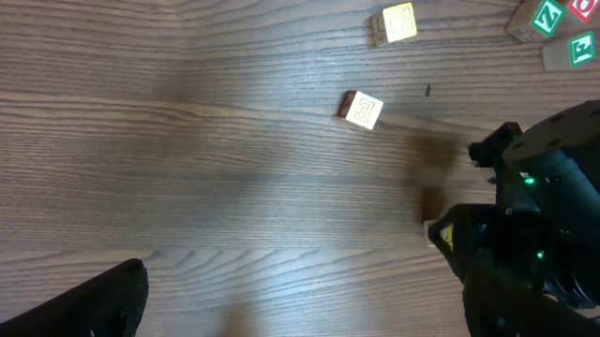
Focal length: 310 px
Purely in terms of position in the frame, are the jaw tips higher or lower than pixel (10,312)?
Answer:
higher
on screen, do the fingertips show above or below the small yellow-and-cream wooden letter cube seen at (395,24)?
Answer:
below
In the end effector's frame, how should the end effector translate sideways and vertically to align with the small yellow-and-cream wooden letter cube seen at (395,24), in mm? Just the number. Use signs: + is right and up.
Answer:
88, 69
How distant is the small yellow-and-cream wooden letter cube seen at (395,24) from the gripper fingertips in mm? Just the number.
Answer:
269
